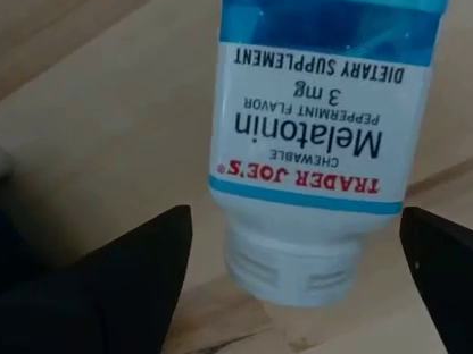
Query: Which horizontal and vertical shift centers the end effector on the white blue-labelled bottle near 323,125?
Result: Slide 0.2 centimetres to the right and 3.6 centimetres up.
